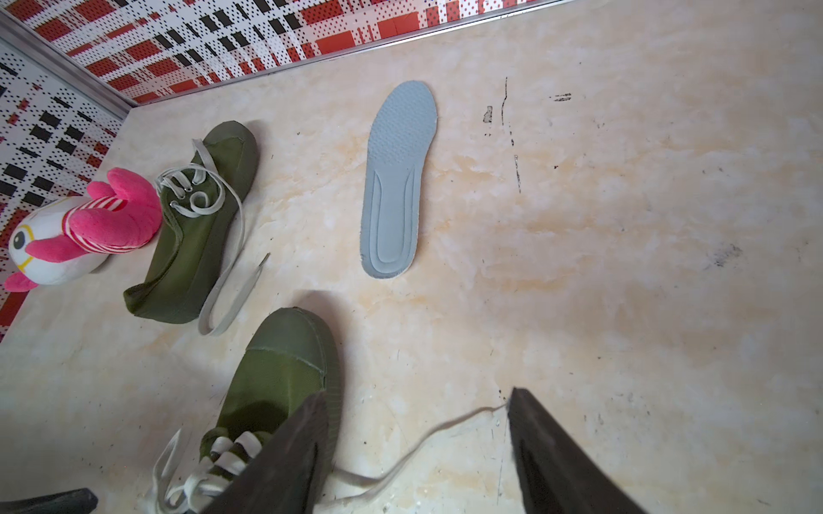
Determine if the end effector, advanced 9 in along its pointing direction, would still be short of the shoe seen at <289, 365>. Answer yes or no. no
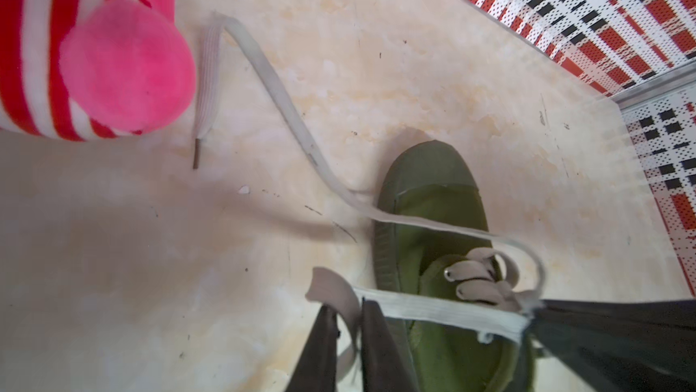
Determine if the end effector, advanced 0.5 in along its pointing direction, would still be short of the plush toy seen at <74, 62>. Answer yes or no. yes
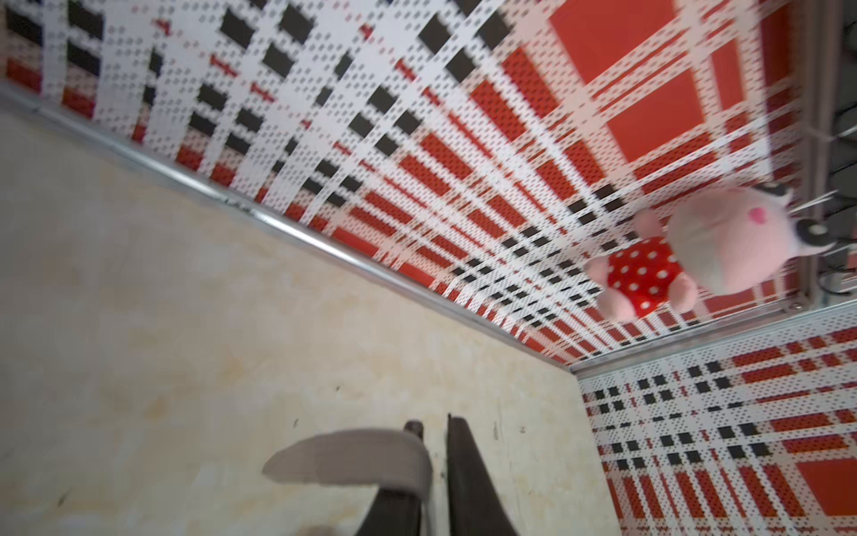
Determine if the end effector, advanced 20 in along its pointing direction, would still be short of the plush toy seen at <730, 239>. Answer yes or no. no
